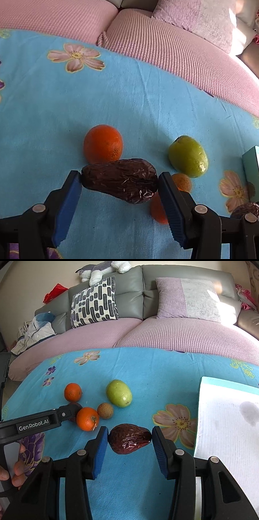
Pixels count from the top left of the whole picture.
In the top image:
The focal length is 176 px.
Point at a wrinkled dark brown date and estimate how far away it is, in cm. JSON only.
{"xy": [120, 178], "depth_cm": 11.4}
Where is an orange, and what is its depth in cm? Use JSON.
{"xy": [102, 144], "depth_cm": 14.8}
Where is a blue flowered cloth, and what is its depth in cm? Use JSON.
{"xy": [0, 144], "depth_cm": 14.0}
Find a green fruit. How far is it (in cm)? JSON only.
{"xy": [188, 160], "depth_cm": 17.2}
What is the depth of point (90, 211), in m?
0.136
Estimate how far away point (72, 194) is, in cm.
9.5
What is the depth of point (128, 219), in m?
0.142
